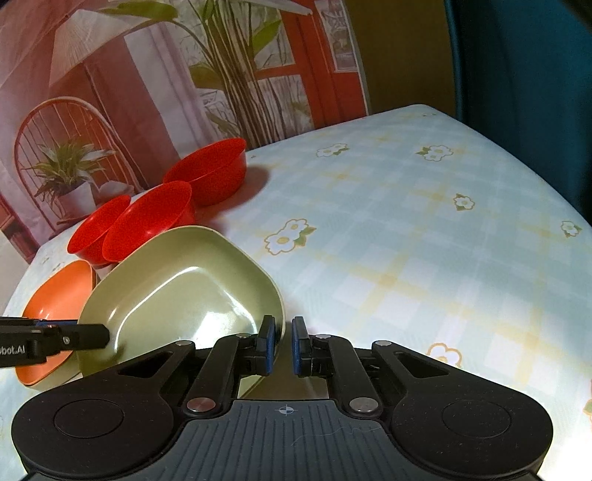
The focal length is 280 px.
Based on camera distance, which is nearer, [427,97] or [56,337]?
[56,337]

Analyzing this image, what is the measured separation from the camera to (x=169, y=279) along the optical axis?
0.668 ft

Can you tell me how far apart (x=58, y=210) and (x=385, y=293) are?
2.812 feet

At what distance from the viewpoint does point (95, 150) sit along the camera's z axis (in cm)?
49.6

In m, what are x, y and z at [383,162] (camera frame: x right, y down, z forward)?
(0.115, -0.113, 0.294)

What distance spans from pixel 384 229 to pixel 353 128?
258 mm

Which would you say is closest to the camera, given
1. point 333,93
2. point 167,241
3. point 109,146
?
point 167,241

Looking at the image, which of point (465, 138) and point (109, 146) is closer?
point (465, 138)

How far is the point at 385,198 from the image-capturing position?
0.806 ft

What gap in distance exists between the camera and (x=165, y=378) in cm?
6.4

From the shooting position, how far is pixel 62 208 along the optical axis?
1.944ft

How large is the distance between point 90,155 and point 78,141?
1.96 inches

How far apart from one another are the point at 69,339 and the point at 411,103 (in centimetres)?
64.5

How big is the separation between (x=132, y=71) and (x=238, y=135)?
0.268m

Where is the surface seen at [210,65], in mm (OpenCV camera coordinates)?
(-136, -353, 401)

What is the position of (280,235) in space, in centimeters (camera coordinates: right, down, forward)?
(-0.4, -2.1, 25.3)

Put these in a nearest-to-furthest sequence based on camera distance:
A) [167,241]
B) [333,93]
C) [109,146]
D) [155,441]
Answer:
[155,441] < [167,241] < [333,93] < [109,146]

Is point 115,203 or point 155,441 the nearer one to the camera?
point 155,441

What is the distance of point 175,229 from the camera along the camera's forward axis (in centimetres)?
19.8

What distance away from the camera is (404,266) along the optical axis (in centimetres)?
18.4

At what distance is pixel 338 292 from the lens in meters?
0.187

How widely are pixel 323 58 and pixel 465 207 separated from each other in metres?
0.375

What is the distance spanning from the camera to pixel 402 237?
0.671ft
